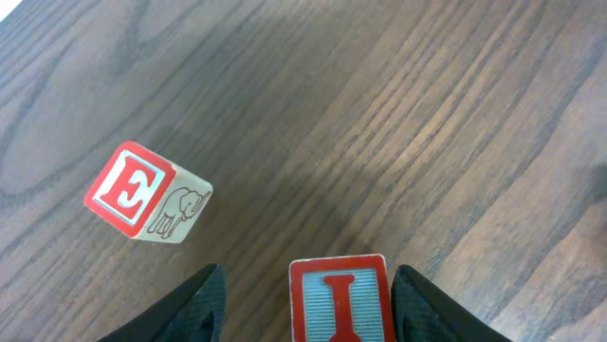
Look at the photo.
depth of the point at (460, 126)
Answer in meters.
~0.130 m
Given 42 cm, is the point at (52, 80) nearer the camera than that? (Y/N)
Y
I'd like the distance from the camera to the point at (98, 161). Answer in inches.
~6.2 in
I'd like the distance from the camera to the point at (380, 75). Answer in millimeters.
~143 mm
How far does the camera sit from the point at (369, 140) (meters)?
~0.135 m
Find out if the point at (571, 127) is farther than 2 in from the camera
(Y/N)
Y
